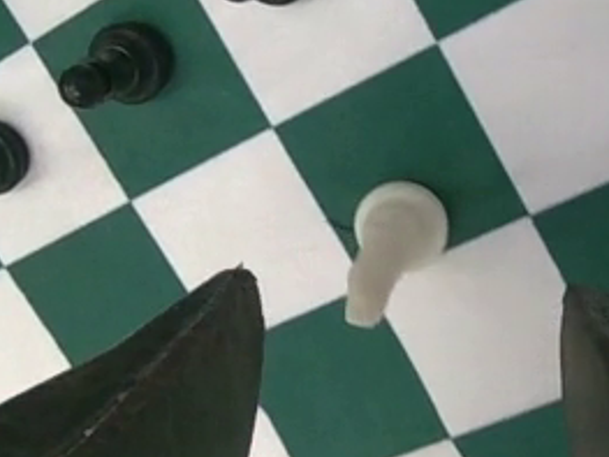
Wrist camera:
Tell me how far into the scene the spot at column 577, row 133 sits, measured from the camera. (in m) 0.176 m
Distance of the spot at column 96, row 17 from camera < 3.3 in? no
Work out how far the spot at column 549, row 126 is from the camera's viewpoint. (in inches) 7.0 in
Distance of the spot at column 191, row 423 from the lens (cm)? 11.2 cm
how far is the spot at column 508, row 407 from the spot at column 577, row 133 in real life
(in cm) 6.1 cm
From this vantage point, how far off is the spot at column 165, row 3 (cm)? 19.2 cm
